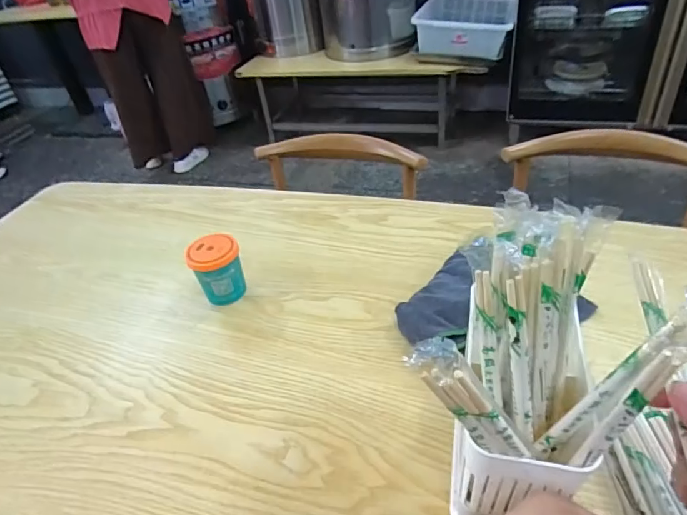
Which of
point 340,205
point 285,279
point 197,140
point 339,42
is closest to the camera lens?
point 285,279

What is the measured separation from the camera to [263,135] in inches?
99.56

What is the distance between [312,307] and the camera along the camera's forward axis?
0.545 m

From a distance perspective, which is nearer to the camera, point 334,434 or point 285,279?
point 334,434

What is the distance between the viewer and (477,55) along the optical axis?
1.860 meters

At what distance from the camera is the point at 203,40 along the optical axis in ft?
7.264

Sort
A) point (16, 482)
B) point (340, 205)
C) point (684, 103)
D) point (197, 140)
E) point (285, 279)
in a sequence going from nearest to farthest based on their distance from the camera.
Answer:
1. point (16, 482)
2. point (285, 279)
3. point (340, 205)
4. point (684, 103)
5. point (197, 140)

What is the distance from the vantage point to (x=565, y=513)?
0.262 m

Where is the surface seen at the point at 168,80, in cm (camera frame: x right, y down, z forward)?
(-74.9, -75.9, 202.6)

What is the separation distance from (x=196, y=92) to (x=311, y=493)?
209.8 cm

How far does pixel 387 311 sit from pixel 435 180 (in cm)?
153.9

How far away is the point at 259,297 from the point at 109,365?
0.580 ft

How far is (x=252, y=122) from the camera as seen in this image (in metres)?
2.499

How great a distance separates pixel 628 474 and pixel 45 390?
551 mm

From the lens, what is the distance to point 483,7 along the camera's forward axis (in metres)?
2.084

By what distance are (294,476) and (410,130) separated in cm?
205.4

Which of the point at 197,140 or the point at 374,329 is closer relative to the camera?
the point at 374,329

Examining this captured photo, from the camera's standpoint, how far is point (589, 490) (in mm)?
374

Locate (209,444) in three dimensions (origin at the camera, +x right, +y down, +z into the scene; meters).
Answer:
(-0.120, 0.168, 0.425)

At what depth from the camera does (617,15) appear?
167.8cm

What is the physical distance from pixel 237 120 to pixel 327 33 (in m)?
0.677

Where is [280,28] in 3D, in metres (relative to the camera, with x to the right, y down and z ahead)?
(-0.292, -1.058, 2.186)

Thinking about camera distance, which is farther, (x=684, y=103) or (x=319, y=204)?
(x=684, y=103)
